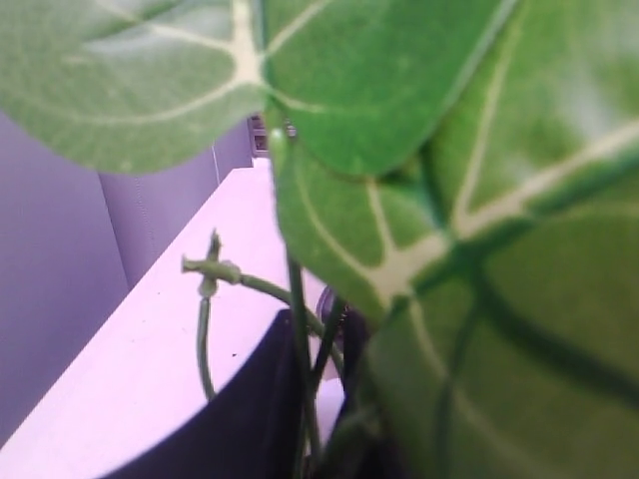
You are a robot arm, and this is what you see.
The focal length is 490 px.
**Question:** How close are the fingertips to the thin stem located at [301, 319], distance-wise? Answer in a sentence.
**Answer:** The Euclidean distance from the gripper fingertips to the thin stem located at [301, 319] is 1.6 cm.

